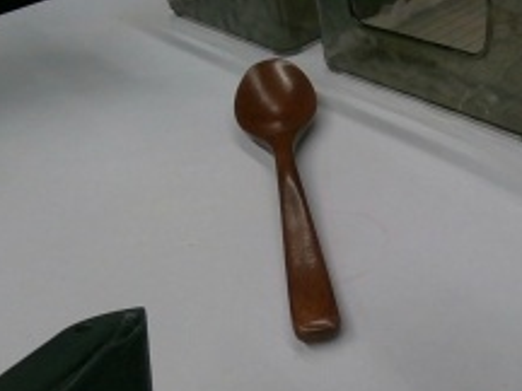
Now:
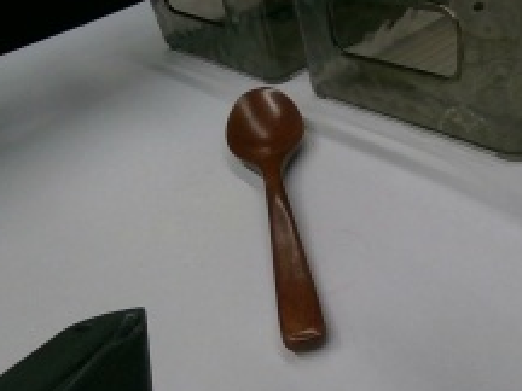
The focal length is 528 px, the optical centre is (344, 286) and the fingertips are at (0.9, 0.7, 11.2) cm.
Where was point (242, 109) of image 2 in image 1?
[252, 81]
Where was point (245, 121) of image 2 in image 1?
[255, 94]
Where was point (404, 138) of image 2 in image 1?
[423, 118]
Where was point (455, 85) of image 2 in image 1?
[480, 63]
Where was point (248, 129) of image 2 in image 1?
[258, 103]
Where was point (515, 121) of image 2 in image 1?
out of view
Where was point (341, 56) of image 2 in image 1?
[358, 28]
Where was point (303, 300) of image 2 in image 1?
[315, 288]
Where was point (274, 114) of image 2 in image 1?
[286, 88]
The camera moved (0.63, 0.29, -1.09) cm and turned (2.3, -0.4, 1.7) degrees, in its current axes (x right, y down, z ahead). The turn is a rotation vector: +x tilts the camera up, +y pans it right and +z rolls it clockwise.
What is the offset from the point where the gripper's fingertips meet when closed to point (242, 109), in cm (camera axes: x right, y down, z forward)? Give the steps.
Match in image 1: (252, 81)
Lens distortion: small
Corrected for the turn = (252, 81) rotated by (-2.3, 0.4, -1.7) degrees = (251, 108)
Shift in x = 251 - 242 = 9 px, too small to triangulate
Depth by eye ≈ 26.9 cm
Right of the camera = (x - centre x) × depth / focal length = (242 - 344) × 26.9 / 528 = -5.2 cm
Down from the camera = (y - centre y) × depth / focal length = (109 - 286) × 26.9 / 528 = -9.0 cm
From the fingertips = (right, down, depth) - fingertips = (-5.2, -9.0, 26.9) - (0.9, 0.7, 11.2) = (-6.1, -9.7, 15.7) cm
Between the fingers? no
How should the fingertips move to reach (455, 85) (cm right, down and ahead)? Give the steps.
Match in image 1: (480, 63)
Lens distortion: small
Corrected for the turn = (480, 63) rotated by (-2.3, 0.4, -1.7) degrees = (475, 83)
Shift in x = 475 - 455 = 20 px
Pixels from centre = 475 - 344 = 131 px
Depth = (focal length × move right - pixels from centre × move ahead) / shift = (528 × 0.63 - 131 × (-1.09)) / 20 = (332.64 - (-142.79)) / 20 = 475.43 / 20 = 23.8 cm
Right of the camera = (x - centre x) × depth / focal length = (455 - 344) × 23.8 / 528 = 5.0 cm
Down from the camera = (y - centre y) × depth / focal length = (85 - 286) × 23.8 / 528 = -9.1 cm
From the fingertips = (right, down, depth) - fingertips = (5.0, -9.1, 23.8) - (0.9, 0.7, 11.2) = (4.1, -9.8, 12.6) cm
Between the fingers? no
